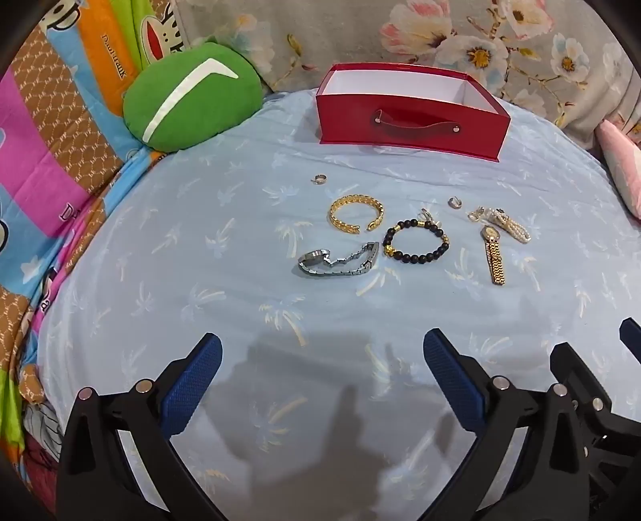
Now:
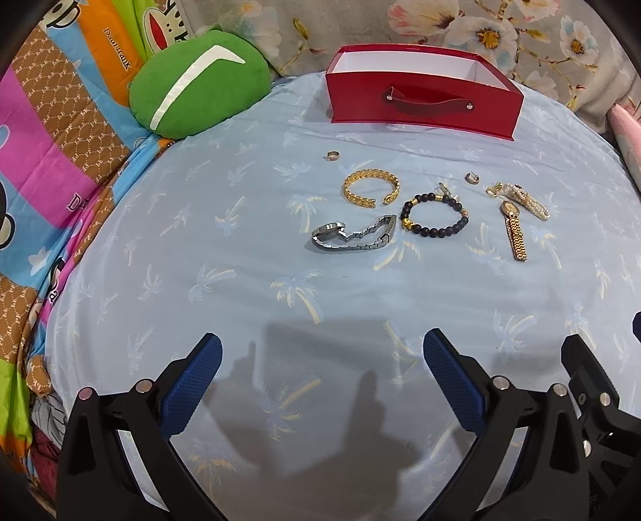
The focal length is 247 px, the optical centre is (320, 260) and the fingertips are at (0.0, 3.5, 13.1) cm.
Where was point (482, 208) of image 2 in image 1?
[463, 233]
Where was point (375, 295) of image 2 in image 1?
[357, 320]
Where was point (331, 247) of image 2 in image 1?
[316, 273]
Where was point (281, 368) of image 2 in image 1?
[269, 386]
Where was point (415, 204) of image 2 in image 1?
[398, 230]
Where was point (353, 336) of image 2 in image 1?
[335, 358]
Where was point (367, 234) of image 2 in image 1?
[351, 260]
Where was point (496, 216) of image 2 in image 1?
[476, 241]
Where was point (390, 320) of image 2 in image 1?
[370, 343]
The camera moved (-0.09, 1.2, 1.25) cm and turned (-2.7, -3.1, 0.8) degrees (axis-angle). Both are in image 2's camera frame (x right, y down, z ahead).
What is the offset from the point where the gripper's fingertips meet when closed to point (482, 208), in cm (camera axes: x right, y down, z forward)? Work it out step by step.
Match in image 1: (463, 233)
Lens distortion: too large to triangulate
Depth ≈ 21.6 cm
Right of the camera ≈ 17.0 cm
Down from the camera ≈ -5.5 cm
Offset = (right, down, depth) − fingertips = (17.0, -5.5, 21.6) − (0.0, 3.5, 13.1) = (17.0, -9.0, 8.5) cm
Between the fingers? no
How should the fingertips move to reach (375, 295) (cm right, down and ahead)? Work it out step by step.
Match in image 1: (357, 320)
Lens distortion: small
Corrected for the turn = (357, 320) rotated by (2.7, 3.1, -0.8) degrees = (371, 308)
Parallax in y = 308 − 295 = 13 px
Pixels from centre = 308 − 260 = 48 px
Depth = (focal length × move down − pixels from centre × move ahead) ÷ parallax = (247 × 1.2 − 48 × 1.25) ÷ 13 = (296.4 − 60) ÷ 13 = 236.4 ÷ 13 = 18.2 cm
Right of the camera ≈ 4.2 cm
Down from the camera ≈ 2.7 cm
Offset = (right, down, depth) − fingertips = (4.2, 2.7, 18.2) − (0.0, 3.5, 13.1) = (4.2, -0.8, 5.1) cm
Between the fingers? no
